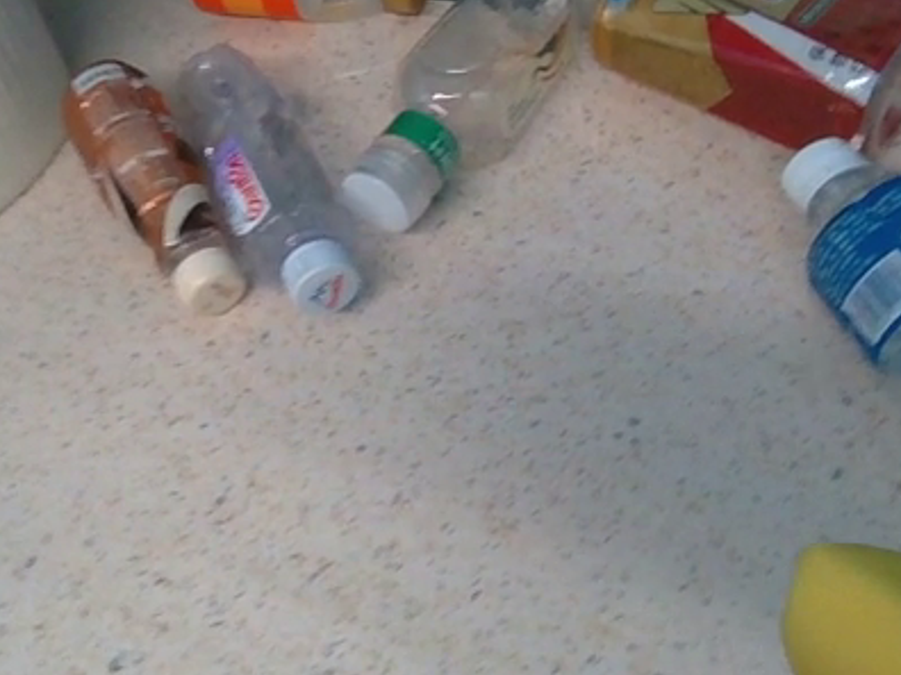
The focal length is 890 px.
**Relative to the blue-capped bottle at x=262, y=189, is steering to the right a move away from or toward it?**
away from

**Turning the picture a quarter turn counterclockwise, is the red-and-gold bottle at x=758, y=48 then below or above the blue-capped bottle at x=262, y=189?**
above

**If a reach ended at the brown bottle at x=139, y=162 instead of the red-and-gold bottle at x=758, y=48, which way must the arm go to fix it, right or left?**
right

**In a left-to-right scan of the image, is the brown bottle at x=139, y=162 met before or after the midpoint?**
before

